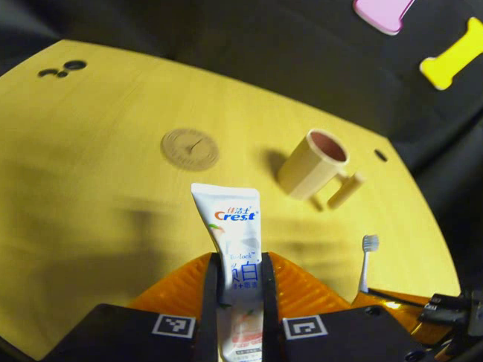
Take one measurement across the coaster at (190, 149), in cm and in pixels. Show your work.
Physical size: about 9.4 cm
Opposite edges: (161, 150), (219, 150)
Apparent size = 219 - 161 = 58 px
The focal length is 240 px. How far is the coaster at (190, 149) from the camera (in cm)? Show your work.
Distance from the camera = focal length * physical size / apparent size = 240 * 9.4 / 58 = 38.9 cm
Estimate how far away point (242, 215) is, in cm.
13.0
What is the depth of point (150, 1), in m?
0.375
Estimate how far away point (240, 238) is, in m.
0.127
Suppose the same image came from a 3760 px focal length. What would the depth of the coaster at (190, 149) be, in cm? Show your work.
Distance from the camera = focal length * physical size / apparent size = 3760 * 9.4 / 58 = 609.4 cm
